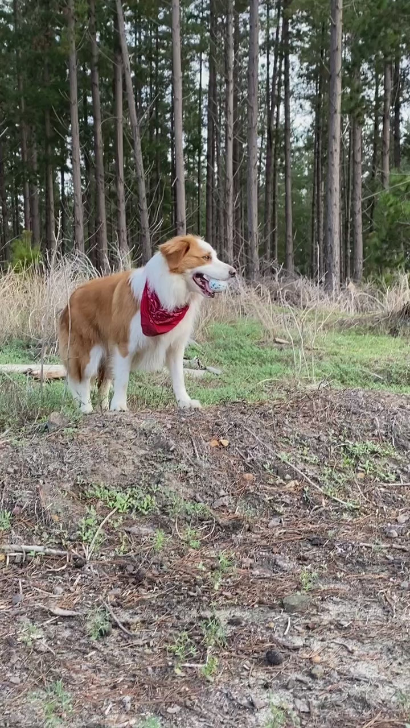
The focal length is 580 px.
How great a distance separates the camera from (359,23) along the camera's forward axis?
12.3 metres

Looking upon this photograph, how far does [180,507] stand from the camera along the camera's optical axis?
9.45 feet

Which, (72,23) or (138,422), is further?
(72,23)

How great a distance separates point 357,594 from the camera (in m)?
2.30

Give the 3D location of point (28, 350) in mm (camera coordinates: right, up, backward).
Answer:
(-2286, 181, -7484)

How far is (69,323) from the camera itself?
483 cm

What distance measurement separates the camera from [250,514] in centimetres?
294

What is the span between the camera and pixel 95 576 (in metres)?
2.39

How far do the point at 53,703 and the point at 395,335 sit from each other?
753 cm

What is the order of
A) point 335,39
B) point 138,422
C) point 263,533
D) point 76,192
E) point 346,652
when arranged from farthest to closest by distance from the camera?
1. point 76,192
2. point 335,39
3. point 138,422
4. point 263,533
5. point 346,652

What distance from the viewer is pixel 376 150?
23.4 meters

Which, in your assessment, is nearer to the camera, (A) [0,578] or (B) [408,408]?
(A) [0,578]

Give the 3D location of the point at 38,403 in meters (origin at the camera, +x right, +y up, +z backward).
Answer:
(-1.19, -0.28, -4.11)

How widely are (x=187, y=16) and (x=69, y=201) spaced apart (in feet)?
46.2

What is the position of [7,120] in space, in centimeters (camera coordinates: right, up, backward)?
(-713, 882, -2086)

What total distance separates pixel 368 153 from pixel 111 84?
16.5 m

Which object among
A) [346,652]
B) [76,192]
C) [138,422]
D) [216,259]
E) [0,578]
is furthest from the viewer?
[76,192]

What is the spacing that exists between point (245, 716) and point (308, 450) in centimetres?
190

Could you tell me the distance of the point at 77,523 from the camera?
8.82ft

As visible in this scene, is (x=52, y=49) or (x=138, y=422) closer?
(x=138, y=422)

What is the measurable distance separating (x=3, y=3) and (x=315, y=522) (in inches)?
857

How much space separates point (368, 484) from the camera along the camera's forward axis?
324 cm

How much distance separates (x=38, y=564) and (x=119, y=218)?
560 inches
